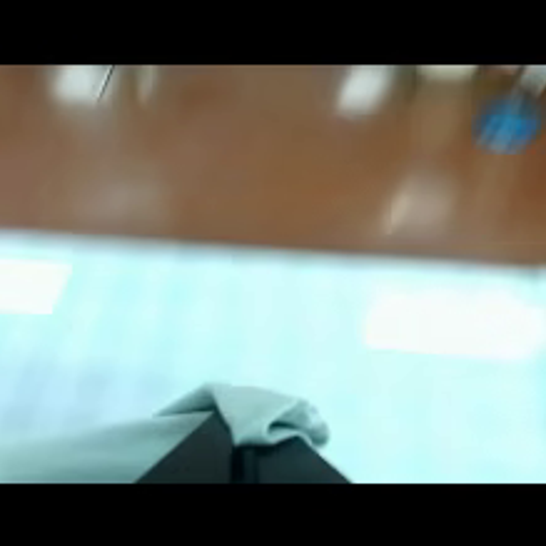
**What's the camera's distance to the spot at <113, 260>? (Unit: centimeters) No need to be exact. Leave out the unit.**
83

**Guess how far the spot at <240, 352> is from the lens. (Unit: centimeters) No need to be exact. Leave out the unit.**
73

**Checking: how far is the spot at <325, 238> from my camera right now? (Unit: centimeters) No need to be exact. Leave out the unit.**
87

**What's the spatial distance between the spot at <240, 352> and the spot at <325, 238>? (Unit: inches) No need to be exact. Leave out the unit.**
9

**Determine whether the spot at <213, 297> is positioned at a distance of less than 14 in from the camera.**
No.

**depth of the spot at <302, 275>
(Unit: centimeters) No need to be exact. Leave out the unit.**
82

